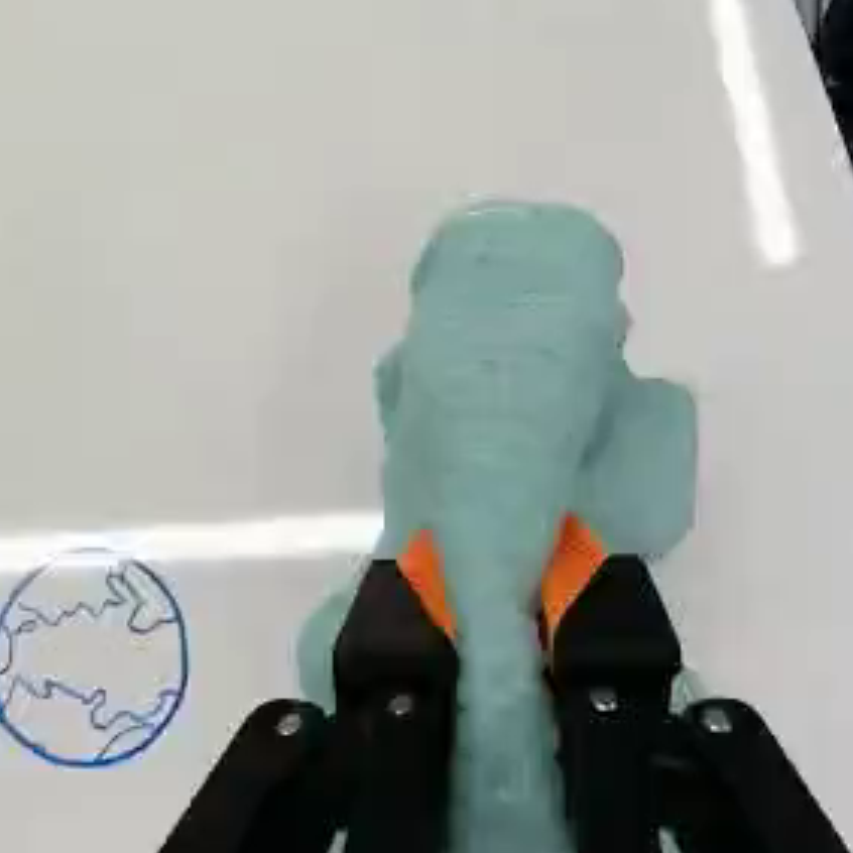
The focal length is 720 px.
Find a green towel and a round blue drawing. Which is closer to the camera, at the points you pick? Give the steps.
Green towel: pixel (518, 421), depth ≈ 15.7 cm
Round blue drawing: pixel (89, 639), depth ≈ 29.4 cm
Depths: 15.7 < 29.4
Answer: green towel
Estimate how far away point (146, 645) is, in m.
0.294
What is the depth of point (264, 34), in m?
0.404
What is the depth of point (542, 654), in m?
0.137
